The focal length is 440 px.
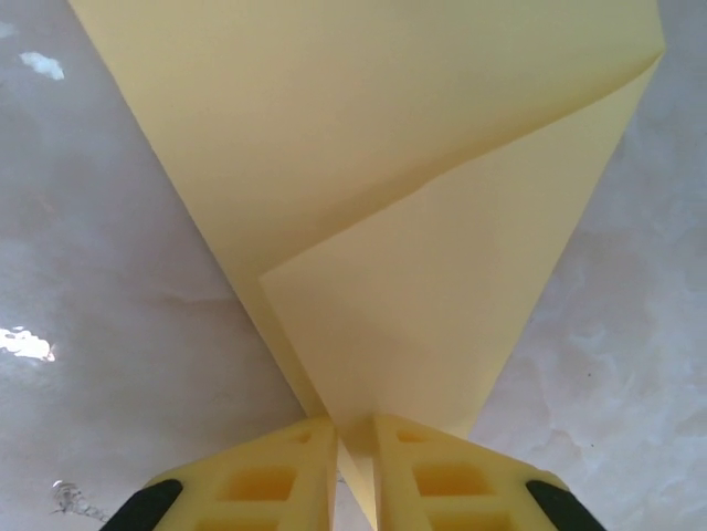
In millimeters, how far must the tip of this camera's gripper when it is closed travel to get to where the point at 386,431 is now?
16

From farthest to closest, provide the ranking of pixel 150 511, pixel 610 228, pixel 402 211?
pixel 610 228 → pixel 402 211 → pixel 150 511

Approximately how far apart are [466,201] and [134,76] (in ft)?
0.21

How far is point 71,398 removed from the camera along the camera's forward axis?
0.08 m

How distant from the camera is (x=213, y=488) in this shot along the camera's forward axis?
6.2 centimetres

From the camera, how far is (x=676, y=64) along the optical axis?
0.10 m

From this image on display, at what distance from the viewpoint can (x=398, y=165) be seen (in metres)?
0.08

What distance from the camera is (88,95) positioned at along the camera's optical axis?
62 millimetres

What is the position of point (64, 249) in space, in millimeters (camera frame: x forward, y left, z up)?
(68, 46, 3)

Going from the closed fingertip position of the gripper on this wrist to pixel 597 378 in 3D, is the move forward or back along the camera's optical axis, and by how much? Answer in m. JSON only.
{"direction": "forward", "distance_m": 0.032}

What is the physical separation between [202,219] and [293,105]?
24mm

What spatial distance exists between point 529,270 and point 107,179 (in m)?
0.09

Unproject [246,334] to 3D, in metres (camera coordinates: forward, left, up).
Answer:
(0.083, 0.021, -0.012)

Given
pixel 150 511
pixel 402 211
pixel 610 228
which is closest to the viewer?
pixel 150 511

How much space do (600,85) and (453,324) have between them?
0.197ft

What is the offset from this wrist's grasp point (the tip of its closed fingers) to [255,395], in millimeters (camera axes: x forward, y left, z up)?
(-5, 21, 10)

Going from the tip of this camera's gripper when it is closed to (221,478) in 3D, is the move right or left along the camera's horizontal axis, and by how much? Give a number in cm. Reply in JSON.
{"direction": "left", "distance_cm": 2.0}

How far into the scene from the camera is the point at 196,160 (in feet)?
0.23

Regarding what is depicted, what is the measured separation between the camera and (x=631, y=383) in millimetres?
132

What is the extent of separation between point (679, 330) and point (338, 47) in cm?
13.0

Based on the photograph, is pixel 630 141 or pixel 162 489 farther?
pixel 630 141

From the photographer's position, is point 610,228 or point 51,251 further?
point 610,228

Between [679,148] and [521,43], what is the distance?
0.180ft

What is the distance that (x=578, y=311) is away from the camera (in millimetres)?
113

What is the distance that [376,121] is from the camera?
0.256 ft

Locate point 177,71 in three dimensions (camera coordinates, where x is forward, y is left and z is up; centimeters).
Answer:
(6.5, 2.7, 3.0)

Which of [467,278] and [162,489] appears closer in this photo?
[162,489]
